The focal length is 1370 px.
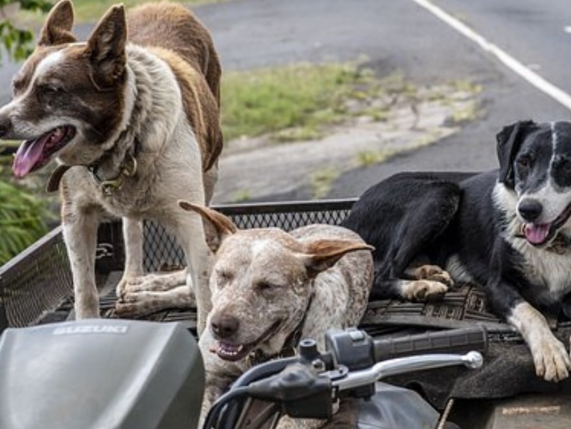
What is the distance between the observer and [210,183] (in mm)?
5162

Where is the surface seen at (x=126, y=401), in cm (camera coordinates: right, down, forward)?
(-26, 30, 223)

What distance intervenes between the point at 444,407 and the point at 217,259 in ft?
2.49

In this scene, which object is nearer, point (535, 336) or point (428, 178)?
point (535, 336)

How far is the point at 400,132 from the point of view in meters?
11.8

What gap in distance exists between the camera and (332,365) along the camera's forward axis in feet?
7.87

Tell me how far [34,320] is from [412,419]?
1.58 m

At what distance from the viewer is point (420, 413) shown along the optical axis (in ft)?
10.4

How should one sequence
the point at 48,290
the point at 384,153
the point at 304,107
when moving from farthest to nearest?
the point at 304,107 > the point at 384,153 > the point at 48,290

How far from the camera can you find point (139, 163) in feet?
13.7

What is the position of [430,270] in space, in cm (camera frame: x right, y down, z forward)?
(46, 18, 434)

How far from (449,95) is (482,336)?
10.7m

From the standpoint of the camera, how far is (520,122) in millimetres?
4302

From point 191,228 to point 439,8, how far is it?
14.8 metres

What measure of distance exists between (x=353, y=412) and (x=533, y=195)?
4.23 ft

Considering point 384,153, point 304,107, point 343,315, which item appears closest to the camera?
point 343,315

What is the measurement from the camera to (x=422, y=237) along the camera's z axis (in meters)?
4.49

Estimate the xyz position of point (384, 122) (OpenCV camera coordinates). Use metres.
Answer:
(0.90, -0.83, 12.33)

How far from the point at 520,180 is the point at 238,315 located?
1336mm

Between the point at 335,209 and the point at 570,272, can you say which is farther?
the point at 335,209

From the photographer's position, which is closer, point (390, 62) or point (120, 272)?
point (120, 272)

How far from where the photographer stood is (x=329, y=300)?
11.5ft

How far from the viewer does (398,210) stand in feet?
15.0
